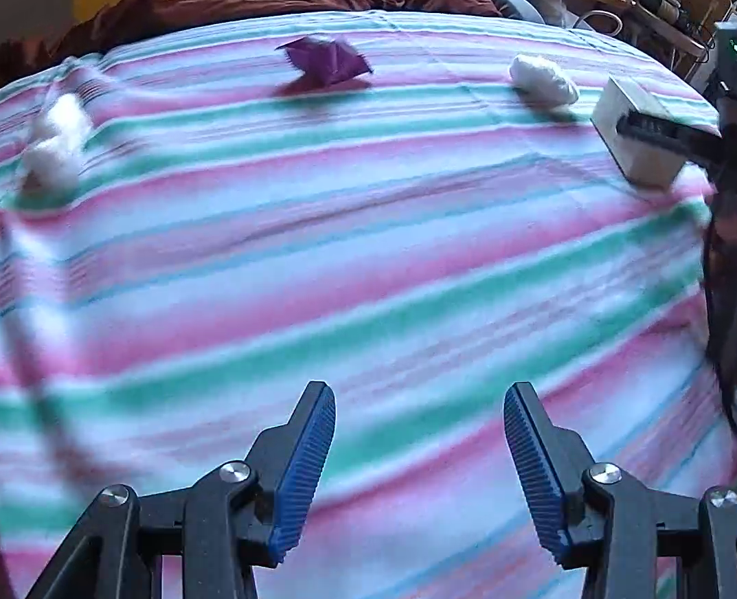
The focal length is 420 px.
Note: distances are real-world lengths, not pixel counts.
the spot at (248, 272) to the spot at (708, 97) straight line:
264.7 cm.
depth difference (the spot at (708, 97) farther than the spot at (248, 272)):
140.6 cm.
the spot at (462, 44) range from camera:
37.4 cm.
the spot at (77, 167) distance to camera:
20.0 cm.
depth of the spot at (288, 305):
17.8 cm.
